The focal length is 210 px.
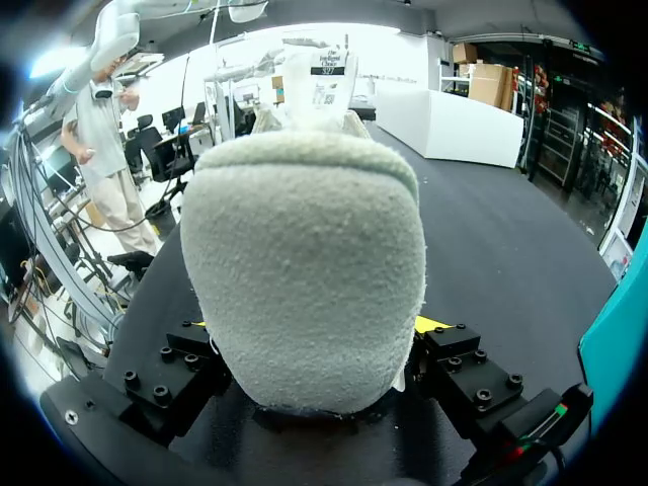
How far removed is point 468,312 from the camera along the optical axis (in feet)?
0.405

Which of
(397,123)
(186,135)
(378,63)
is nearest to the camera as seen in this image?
(397,123)

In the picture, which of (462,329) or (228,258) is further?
(462,329)

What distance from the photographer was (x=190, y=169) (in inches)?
67.29

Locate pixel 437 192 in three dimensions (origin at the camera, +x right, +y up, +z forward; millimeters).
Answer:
(153, 63, 261)

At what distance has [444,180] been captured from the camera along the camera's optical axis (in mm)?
293

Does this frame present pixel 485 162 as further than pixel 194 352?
Yes

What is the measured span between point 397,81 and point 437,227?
14.304ft

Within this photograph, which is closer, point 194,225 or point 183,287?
point 194,225

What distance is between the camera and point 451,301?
0.134 m

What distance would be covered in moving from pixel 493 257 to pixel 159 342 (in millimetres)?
299

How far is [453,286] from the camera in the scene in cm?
14.4

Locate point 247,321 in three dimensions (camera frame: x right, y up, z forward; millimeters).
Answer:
(-21, -22, 52)

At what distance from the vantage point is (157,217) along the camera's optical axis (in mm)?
1283

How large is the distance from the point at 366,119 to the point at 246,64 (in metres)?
1.091

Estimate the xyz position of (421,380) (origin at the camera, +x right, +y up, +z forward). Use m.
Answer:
(0.041, -0.060, 0.070)

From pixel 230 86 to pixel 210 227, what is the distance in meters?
2.279

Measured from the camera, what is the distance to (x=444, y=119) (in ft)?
1.046

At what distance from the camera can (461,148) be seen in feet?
1.170

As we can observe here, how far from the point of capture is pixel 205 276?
0.165ft

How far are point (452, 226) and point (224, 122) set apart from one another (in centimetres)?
220.7

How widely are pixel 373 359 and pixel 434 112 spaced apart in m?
0.418

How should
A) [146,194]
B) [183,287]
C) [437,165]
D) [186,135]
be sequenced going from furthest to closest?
1. [146,194]
2. [186,135]
3. [437,165]
4. [183,287]
